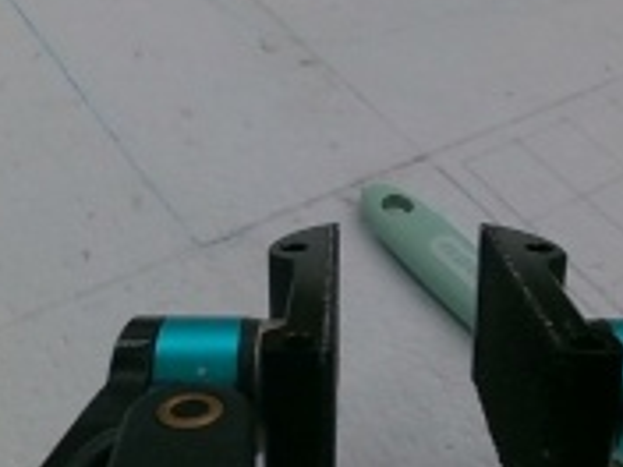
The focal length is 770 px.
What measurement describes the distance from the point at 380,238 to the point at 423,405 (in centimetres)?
4.2

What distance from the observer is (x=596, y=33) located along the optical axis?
0.25 meters

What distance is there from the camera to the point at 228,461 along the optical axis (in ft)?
0.20

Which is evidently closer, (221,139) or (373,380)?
(373,380)

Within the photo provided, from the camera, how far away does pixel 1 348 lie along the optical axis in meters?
0.14

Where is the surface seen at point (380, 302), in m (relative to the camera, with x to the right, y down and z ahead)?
(0.015, 0.015, 0.161)

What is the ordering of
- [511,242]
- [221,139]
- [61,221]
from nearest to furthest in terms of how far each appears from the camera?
[511,242] < [61,221] < [221,139]

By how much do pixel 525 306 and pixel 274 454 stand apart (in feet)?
0.10

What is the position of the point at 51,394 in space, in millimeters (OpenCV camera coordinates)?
(-47, 29, 139)

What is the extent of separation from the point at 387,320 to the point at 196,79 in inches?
3.56

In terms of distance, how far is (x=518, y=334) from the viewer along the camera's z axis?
86mm

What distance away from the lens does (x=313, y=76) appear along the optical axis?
0.702ft

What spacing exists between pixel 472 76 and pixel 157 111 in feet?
0.30

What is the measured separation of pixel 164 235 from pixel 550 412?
0.358 ft

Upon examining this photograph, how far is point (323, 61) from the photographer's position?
219 millimetres

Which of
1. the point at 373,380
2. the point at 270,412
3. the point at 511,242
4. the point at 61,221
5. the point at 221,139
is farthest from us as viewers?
the point at 221,139

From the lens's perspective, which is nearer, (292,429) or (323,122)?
(292,429)

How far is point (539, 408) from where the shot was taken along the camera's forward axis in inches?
3.10

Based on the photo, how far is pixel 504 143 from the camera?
0.20 metres

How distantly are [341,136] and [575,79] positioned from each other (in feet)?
0.26

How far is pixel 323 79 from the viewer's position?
214mm

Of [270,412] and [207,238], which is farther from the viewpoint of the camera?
[207,238]

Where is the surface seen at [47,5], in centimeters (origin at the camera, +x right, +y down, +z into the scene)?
(-7.6, -6.6, 22.5)
